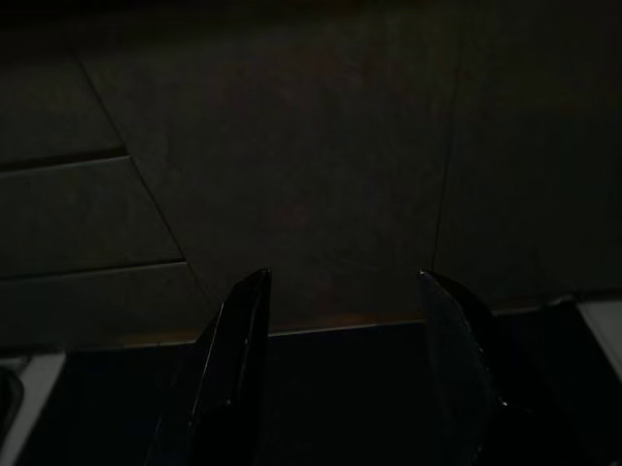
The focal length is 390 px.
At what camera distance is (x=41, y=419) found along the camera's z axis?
0.889m

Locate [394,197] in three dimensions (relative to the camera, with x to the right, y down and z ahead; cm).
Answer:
(14.2, -4.3, 69.1)

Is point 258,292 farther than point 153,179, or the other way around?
point 153,179

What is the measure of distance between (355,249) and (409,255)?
0.378 feet

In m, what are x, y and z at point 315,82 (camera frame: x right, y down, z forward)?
(0.002, -0.196, 0.546)

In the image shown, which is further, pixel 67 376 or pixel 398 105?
pixel 67 376

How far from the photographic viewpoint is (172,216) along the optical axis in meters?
0.702

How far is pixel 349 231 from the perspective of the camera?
2.423 ft

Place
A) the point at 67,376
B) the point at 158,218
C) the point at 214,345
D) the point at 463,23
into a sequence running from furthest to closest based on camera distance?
the point at 67,376
the point at 158,218
the point at 463,23
the point at 214,345

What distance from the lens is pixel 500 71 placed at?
0.548 meters

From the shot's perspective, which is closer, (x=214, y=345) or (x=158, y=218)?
(x=214, y=345)

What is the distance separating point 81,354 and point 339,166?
0.869m

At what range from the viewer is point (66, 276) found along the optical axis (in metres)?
0.803

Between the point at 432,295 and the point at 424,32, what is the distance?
500 mm

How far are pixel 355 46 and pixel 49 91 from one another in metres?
0.430

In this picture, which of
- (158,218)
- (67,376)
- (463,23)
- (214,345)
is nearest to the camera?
(214,345)

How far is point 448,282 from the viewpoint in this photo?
0.108m

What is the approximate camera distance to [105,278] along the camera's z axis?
31.85 inches

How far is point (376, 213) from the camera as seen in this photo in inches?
28.09

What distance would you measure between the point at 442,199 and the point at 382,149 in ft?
0.527

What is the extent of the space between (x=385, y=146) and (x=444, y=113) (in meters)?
0.099

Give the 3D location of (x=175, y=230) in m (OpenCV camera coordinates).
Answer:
(-0.258, 0.016, 0.725)

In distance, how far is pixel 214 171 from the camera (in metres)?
0.637
